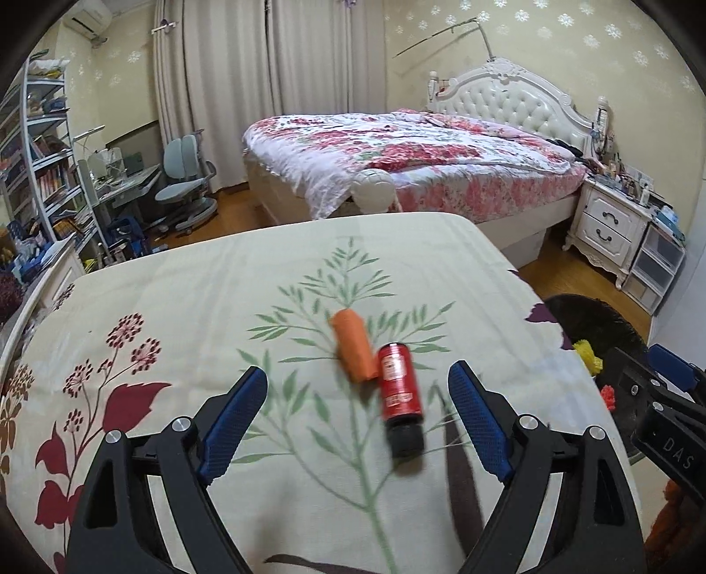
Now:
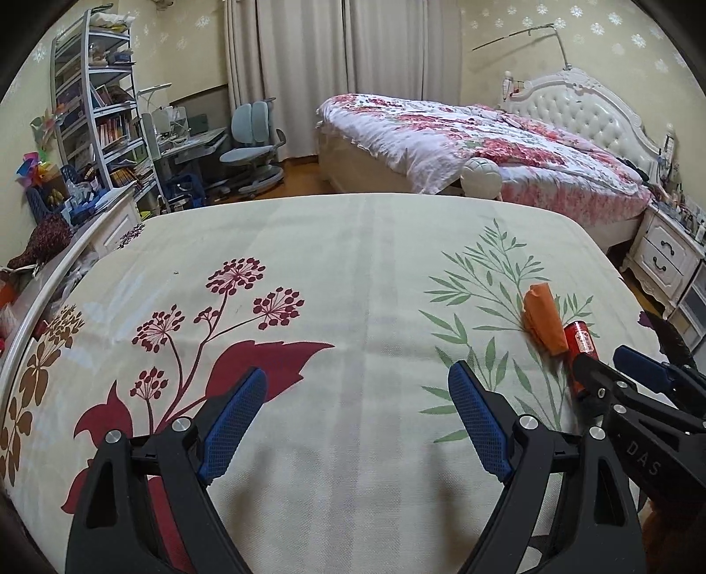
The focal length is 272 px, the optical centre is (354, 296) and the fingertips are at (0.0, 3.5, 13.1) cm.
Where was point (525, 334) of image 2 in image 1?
[336, 362]
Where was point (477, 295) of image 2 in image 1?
[296, 326]
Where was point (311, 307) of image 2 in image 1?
[164, 354]
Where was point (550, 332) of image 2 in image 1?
[350, 360]
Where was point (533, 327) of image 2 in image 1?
[342, 354]
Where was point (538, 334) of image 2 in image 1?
[346, 362]
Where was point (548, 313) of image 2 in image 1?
[345, 340]
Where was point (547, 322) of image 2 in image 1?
[347, 349]
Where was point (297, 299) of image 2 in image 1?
[157, 347]
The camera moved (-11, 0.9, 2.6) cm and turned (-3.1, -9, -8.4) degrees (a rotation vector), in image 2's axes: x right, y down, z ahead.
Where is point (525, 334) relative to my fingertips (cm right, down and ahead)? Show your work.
In image 1: (336, 362)
Lens distortion: too large to triangulate
Depth by eye ≈ 16.5 cm
Right of the camera ≈ 12.2 cm
Down from the camera ≈ 2.7 cm
From the fingertips = (right, down, depth) - fingertips = (12.2, 2.7, 16.5) - (0.0, 3.5, 13.1) = (12.2, -0.8, 3.4) cm
Between the fingers? no
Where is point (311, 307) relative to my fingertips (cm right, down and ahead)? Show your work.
In image 1: (164, 354)
Lens distortion: too large to triangulate
Depth by eye ≈ 19.5 cm
Right of the camera = (x - centre x) × depth / focal length = (311 - 354) × 19.5 / 272 = -3.1 cm
Down from the camera = (y - centre y) × depth / focal length = (307 - 296) × 19.5 / 272 = 0.8 cm
From the fingertips = (right, down, depth) - fingertips = (-3.1, 0.8, 19.5) - (0.0, 3.5, 13.1) = (-3.1, -2.7, 6.4) cm
Between the fingers? no
